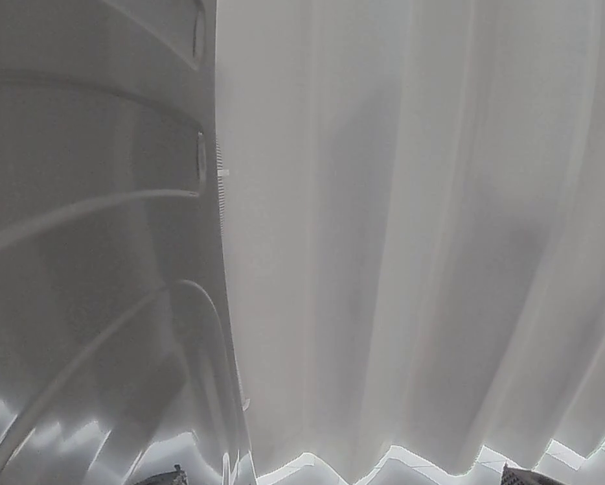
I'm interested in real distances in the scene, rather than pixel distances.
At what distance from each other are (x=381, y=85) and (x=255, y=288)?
0.309m

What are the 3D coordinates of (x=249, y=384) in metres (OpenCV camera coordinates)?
(-0.088, 0.224, 0.508)

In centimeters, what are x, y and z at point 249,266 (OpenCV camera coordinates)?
(-7.2, 3.1, 45.9)

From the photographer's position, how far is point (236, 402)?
1.024 feet

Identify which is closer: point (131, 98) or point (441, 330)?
point (131, 98)

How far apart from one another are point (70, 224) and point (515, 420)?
31.22 inches

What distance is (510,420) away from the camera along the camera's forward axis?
0.574 m

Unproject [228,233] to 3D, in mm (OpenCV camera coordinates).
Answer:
(-93, -12, 428)

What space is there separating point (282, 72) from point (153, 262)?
0.341 meters

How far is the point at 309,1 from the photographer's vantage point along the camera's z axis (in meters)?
0.411

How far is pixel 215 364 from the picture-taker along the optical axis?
0.838ft

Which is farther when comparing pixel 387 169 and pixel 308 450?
pixel 308 450

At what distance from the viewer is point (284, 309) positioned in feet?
1.700

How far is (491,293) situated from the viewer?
1.539 feet

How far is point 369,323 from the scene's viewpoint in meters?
0.455

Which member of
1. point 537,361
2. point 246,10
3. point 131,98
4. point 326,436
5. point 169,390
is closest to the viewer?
point 131,98

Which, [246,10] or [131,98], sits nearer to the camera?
[131,98]

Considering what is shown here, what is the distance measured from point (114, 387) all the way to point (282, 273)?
1.240 feet

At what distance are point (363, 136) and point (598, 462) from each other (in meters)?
0.949

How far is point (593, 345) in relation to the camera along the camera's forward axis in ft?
1.440

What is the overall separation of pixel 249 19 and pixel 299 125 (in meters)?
0.148

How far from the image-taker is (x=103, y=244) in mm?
127

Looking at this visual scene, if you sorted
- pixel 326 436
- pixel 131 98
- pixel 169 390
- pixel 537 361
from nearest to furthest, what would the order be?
pixel 131 98, pixel 169 390, pixel 537 361, pixel 326 436
